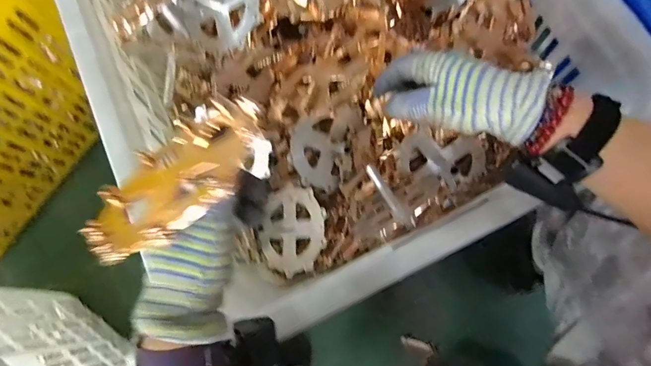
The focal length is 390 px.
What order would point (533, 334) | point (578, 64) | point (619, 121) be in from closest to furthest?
point (619, 121) < point (578, 64) < point (533, 334)

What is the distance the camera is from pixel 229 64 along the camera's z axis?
568mm

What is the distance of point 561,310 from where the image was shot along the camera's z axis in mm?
449

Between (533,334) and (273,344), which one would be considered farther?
(533,334)

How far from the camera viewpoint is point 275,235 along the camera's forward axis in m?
0.632

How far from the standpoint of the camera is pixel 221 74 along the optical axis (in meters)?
0.576

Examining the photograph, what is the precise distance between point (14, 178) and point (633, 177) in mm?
907

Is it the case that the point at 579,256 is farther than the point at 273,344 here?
Yes

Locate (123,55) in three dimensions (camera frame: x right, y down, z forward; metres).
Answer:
(-0.280, -0.177, 0.541)

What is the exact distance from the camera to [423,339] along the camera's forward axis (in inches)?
29.02

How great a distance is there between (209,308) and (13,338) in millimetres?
442

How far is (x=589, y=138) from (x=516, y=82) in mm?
71

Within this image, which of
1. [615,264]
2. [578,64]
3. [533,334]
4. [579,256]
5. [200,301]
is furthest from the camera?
[533,334]

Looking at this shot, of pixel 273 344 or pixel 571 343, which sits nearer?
pixel 273 344

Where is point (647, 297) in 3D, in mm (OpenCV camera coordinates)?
(289, 103, 351)

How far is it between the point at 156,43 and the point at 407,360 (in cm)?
69.9

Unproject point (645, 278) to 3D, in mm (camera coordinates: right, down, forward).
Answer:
(288, 86, 351)

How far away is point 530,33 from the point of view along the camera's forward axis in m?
0.529

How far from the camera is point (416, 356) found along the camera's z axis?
0.712 meters

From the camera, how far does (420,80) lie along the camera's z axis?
14.35 inches

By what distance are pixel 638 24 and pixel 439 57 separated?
26.4cm

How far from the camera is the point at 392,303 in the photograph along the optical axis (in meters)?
0.763

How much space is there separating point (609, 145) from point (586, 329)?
0.703 feet
